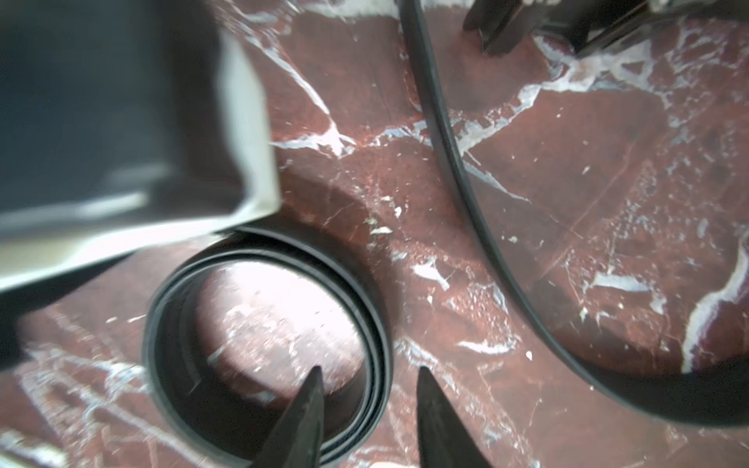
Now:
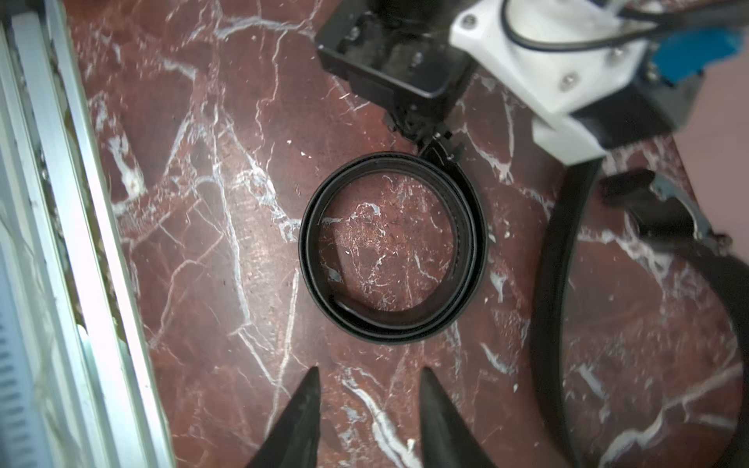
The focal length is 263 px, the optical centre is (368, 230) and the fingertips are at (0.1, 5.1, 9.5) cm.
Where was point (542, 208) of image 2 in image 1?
[415, 140]
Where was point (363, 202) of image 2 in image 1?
[225, 313]
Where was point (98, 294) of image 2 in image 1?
out of view
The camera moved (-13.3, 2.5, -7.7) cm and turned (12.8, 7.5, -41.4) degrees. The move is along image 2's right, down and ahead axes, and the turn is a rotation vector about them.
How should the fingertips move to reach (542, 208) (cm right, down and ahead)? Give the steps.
In image 1: (415, 140)
Lens distortion: small
Corrected for the turn = (415, 140) rotated by (-12.8, -7.5, 41.4) degrees = (407, 237)
Parallax in x = 407 - 542 = -135 px
Pixels from centre = 407 - 368 = 39 px
Depth = (focal length * move right - pixels from centre * move ahead) / parallax = (263 * (-13.3) - 39 * (-7.7)) / (-135) = (-3497.9 - (-300.3)) / (-135) = -3197.6 / (-135) = 23.7 cm
Right of the camera: about 15.7 cm
Down from the camera: about -1.8 cm
Offset = (right, down, depth) - fingertips = (15.7, -1.8, 23.7) - (0.1, 5.1, 9.5) = (15.6, -6.9, 14.2) cm
If I closed now, would that point be between the fingertips? no
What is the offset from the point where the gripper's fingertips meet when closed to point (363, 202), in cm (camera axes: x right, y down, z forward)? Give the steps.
In image 1: (225, 313)
Lens distortion: small
Corrected for the turn = (225, 313) rotated by (-12.8, -7.5, 41.4) degrees = (125, 237)
Parallax in x = 125 - 363 = -238 px
Pixels from centre = 125 - 368 = -243 px
Depth = (focal length * move right - pixels from centre * move ahead) / parallax = (263 * (-13.3) - (-243) * (-7.7)) / (-238) = (-3497.9 - 1871.1) / (-238) = -5369 / (-238) = 22.6 cm
Right of the camera: about -0.4 cm
Down from the camera: about -2.2 cm
Offset = (right, down, depth) - fingertips = (-0.4, -2.2, 22.6) - (0.1, 5.1, 9.5) = (-0.5, -7.3, 13.1) cm
If I closed now, would that point be between the fingertips? no
